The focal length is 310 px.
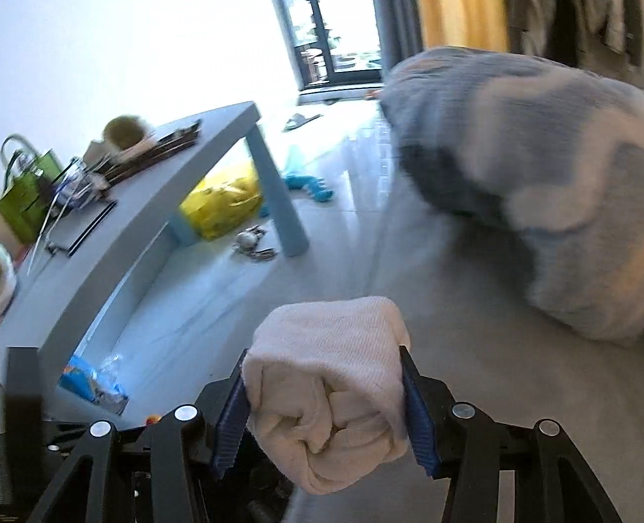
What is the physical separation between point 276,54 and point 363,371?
2.083m

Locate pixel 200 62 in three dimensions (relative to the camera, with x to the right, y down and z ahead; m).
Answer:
(-0.533, -0.879, 1.050)

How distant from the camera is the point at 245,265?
3.007 ft

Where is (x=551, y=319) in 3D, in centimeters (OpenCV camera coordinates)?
(15.2, 3.7, 15.8)

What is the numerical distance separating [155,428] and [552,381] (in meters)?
0.195

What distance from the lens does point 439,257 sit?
217 millimetres

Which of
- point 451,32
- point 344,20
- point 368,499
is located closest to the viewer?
point 368,499

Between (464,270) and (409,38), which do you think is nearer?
(464,270)

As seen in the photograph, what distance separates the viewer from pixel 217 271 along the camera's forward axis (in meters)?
0.928

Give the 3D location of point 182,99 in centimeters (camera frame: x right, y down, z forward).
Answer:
(-56.3, -66.4, 101.7)

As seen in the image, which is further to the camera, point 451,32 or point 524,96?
point 451,32

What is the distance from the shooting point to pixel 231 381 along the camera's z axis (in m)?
0.093

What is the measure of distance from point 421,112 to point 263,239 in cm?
85.1

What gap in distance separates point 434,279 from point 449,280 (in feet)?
0.040

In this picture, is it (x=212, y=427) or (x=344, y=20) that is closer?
(x=212, y=427)

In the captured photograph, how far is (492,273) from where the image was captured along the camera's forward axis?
0.192 metres

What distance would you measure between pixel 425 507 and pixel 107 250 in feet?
1.347

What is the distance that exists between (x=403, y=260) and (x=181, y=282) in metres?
0.871

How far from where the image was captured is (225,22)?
44.35 inches

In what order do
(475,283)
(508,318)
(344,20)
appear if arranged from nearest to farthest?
(508,318)
(475,283)
(344,20)

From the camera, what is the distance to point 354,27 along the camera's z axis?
1.597 m

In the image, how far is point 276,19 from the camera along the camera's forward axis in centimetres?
152.6

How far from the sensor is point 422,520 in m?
0.102
